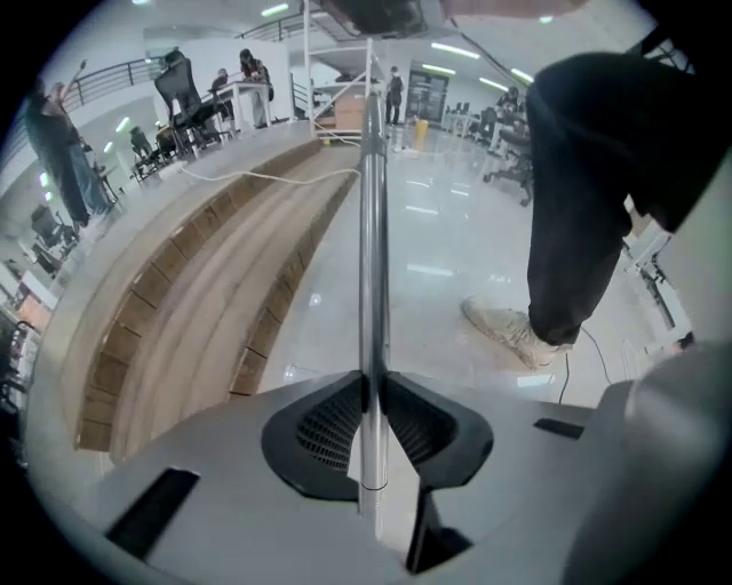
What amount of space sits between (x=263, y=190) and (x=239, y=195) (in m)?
0.126

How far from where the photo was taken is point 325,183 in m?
0.613

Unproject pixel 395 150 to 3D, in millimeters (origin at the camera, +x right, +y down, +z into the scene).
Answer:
(246, -1327, 1343)

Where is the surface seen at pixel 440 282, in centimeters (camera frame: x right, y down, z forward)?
(19.9, -2.4, 45.7)

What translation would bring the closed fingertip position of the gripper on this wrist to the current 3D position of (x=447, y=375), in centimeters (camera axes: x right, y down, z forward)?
(15.4, 11.9, 20.6)

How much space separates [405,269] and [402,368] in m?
0.271

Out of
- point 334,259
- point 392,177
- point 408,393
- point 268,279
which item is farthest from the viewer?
point 392,177

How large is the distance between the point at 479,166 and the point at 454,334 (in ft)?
6.431

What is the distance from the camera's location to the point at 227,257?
357 millimetres

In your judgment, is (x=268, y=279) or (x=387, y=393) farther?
(x=268, y=279)

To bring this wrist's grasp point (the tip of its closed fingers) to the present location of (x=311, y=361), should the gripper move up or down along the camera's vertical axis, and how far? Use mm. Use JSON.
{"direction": "down", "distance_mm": 91}

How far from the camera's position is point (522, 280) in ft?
1.552

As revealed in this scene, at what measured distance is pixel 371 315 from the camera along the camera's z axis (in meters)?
0.097

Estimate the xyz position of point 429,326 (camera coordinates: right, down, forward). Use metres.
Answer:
(0.139, 0.080, 0.381)

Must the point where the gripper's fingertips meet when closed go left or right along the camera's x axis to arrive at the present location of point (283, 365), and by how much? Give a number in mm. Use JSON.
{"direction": "left", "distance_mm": 186}

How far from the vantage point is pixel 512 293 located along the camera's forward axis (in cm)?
44.1

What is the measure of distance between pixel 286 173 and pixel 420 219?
66.9 centimetres

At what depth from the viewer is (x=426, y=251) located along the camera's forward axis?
52.8 centimetres

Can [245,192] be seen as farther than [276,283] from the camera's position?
Yes

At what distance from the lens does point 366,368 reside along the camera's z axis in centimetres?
9.7

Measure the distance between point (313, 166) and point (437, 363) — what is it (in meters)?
0.996

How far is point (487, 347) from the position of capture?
34.6 centimetres

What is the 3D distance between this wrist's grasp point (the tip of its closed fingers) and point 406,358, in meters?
0.254

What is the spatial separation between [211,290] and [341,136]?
1.820 meters

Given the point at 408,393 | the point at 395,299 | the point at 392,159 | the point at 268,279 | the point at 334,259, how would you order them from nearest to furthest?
the point at 408,393
the point at 268,279
the point at 395,299
the point at 334,259
the point at 392,159

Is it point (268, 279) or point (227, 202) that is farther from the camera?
point (227, 202)

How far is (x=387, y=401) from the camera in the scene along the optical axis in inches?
3.75
